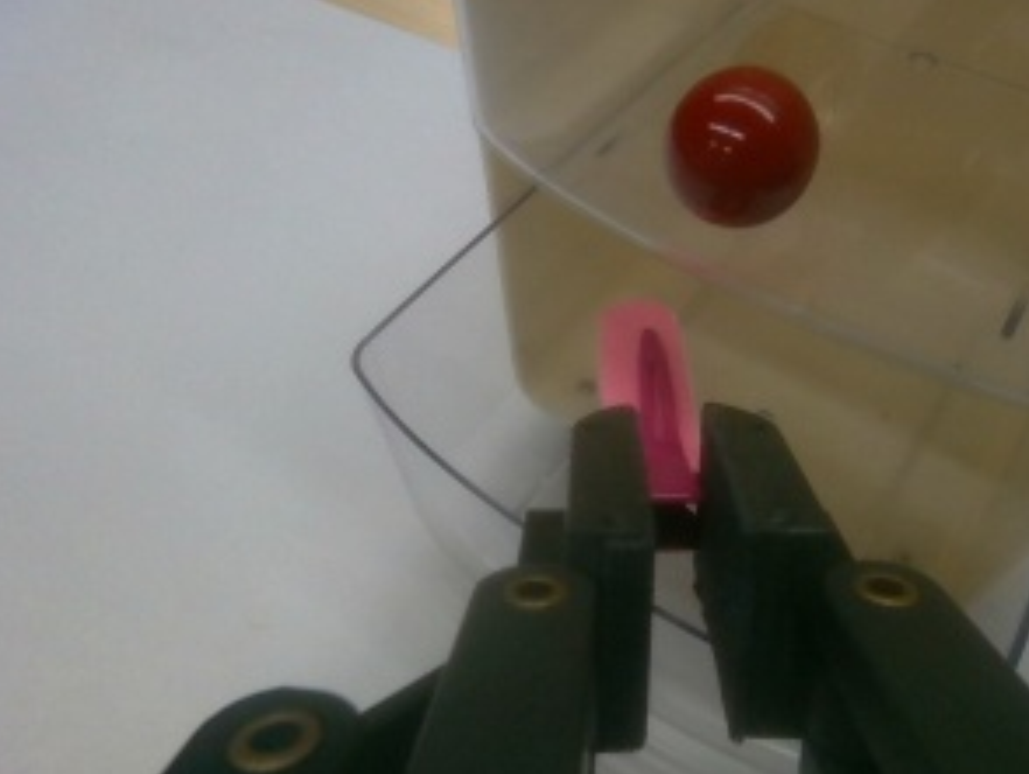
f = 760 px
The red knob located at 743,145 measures 17 millimeters across.
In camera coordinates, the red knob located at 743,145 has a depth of 83 millimeters.
